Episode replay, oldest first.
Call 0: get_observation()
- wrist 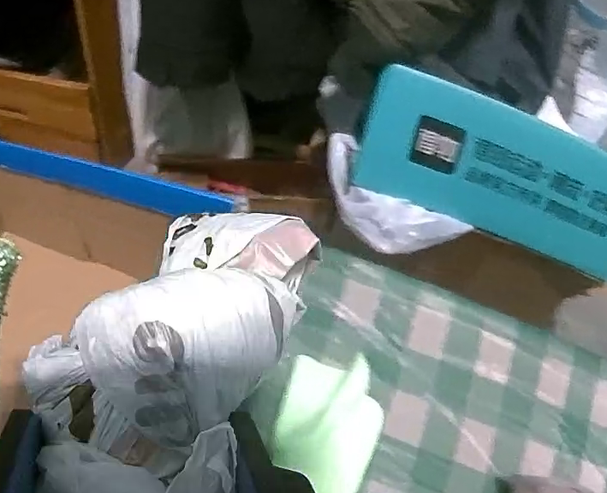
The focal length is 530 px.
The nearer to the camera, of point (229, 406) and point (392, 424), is point (229, 406).
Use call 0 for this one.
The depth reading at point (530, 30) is 47.8 centimeters.
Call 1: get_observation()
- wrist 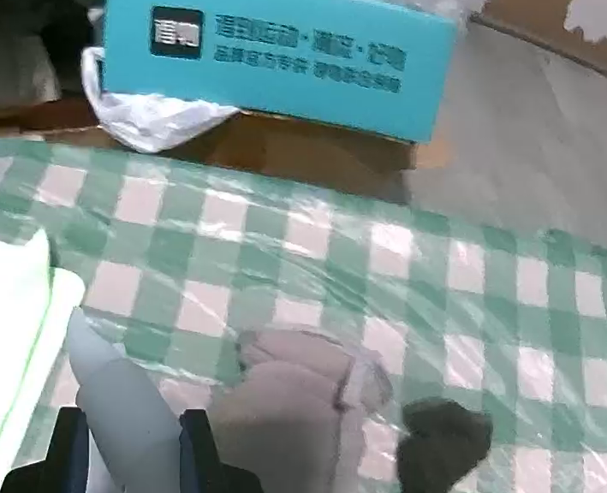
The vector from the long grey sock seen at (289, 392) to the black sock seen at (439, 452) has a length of 9.5 centimeters.
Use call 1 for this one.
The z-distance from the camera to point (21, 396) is 25.9 centimeters.
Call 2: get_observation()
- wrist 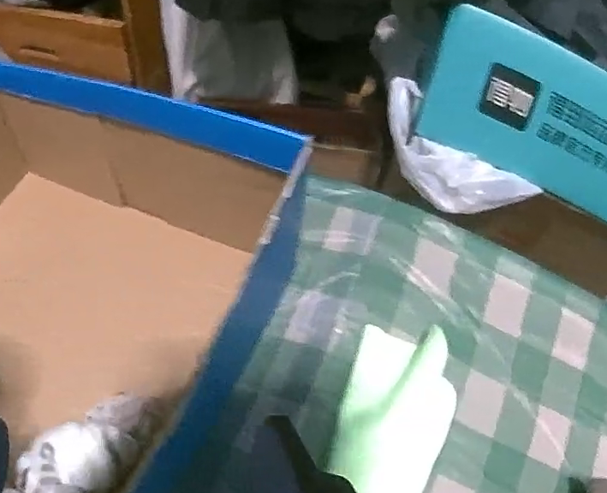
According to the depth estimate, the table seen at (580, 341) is 33.6 centimeters from the camera.
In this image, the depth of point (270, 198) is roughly 28.3 centimeters.
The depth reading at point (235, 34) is 71.4 centimeters.
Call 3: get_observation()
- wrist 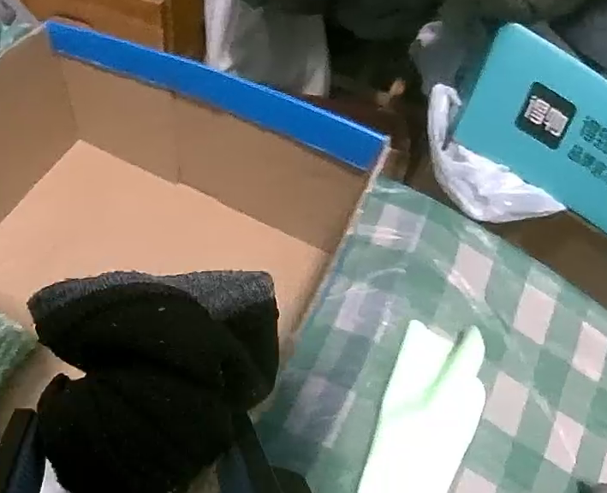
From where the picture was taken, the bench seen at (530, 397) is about 33.0 centimeters away.
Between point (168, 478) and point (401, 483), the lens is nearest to point (168, 478).
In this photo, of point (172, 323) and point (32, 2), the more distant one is point (32, 2).
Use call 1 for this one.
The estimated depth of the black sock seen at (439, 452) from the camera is 27.3 centimeters.
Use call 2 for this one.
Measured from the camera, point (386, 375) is 28.8 centimeters away.
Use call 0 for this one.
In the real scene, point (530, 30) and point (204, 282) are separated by 50.6 centimeters, point to point.
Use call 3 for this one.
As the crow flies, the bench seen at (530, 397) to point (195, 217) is 26.1 centimeters.
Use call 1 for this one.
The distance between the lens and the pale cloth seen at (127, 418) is 10.8 centimeters.
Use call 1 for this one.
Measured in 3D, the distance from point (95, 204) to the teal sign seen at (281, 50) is 24.8 centimeters.
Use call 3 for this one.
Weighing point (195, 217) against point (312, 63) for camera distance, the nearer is point (195, 217).
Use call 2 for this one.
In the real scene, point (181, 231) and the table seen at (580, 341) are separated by 29.1 centimeters, point to point.
